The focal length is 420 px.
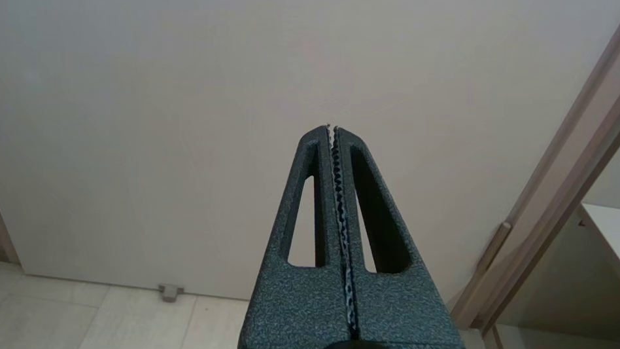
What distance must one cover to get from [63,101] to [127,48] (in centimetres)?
15.0

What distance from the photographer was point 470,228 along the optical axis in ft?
2.567

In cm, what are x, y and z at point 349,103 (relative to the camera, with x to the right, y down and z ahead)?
(5.6, -10.4, 62.3)

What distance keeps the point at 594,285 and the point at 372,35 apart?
2.213 feet

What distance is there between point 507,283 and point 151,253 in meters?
0.710

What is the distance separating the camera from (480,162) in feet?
2.264

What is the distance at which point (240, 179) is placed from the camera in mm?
714

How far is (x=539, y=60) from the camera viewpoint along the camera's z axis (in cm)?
58.3

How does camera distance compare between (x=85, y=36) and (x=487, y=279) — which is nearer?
(x=85, y=36)

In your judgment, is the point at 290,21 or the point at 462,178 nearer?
the point at 290,21

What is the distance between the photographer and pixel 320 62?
1.915 feet

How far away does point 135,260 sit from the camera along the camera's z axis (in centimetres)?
85.1

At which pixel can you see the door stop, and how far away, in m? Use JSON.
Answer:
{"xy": [170, 291], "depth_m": 0.887}

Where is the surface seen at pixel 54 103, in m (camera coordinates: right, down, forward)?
(-0.400, -0.110, 0.632)

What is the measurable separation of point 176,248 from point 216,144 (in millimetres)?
271

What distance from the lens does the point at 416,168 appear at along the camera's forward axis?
0.697 m

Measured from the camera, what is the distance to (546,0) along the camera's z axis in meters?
0.535
